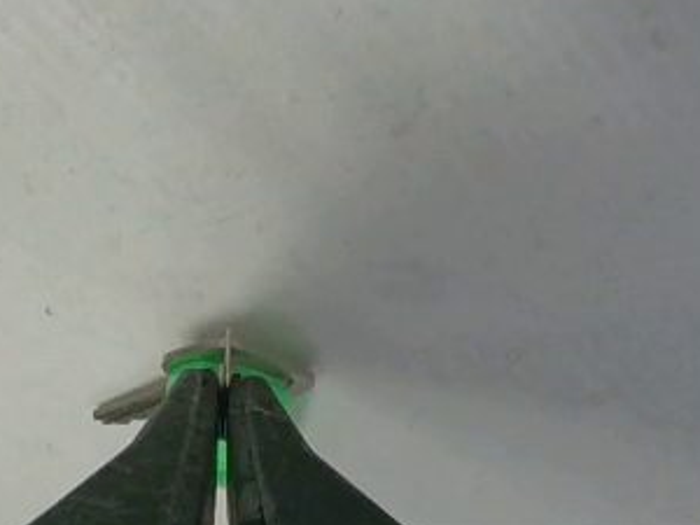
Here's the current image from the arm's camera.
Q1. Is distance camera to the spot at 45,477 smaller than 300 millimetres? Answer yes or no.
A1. yes

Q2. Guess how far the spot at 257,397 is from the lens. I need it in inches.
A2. 4.9 inches

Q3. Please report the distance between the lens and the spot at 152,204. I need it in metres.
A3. 0.143 metres

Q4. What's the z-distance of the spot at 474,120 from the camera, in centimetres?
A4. 12.2 centimetres

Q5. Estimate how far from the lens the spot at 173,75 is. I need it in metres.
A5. 0.125 metres

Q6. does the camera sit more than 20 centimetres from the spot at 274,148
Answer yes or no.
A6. no

